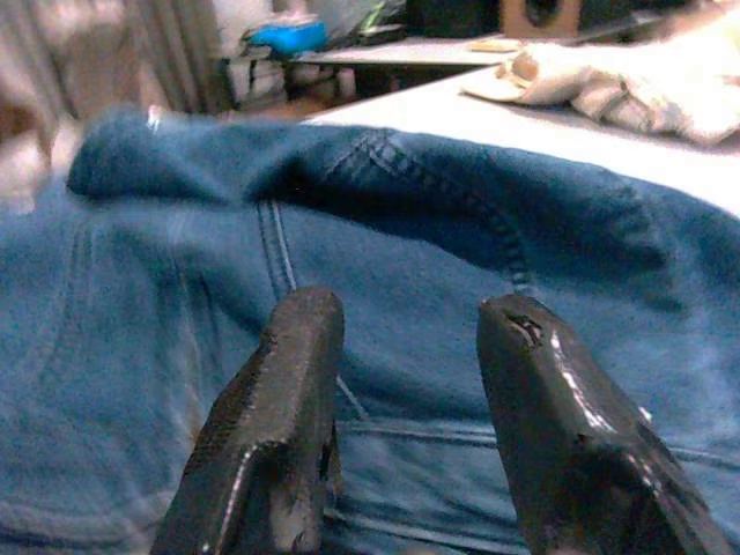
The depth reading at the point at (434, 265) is 7.7 inches.
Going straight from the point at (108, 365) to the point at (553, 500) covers 6.2 inches.
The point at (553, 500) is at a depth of 2.5 inches.
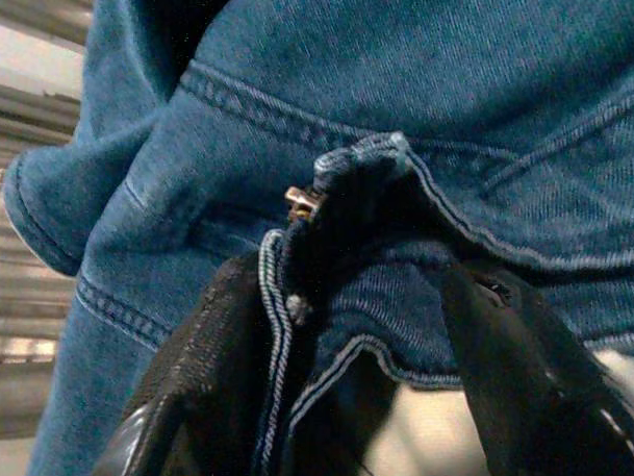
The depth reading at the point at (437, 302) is 4.0 inches.
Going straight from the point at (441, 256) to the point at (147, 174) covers 2.9 inches.
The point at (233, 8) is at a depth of 3.8 inches.
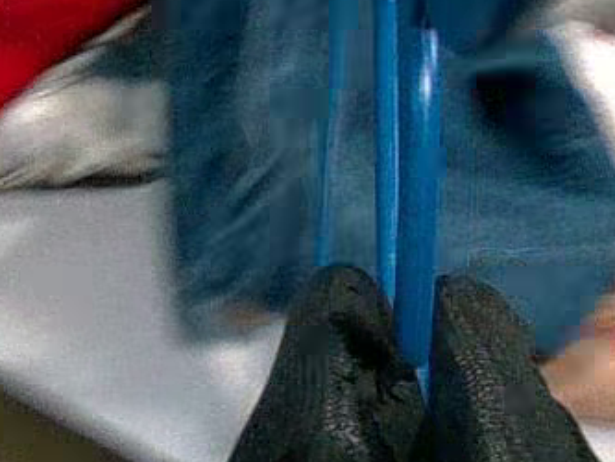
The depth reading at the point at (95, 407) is 10.6 inches.
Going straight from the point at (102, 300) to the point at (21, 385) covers 2.1 inches.
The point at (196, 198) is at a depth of 11.0 inches.
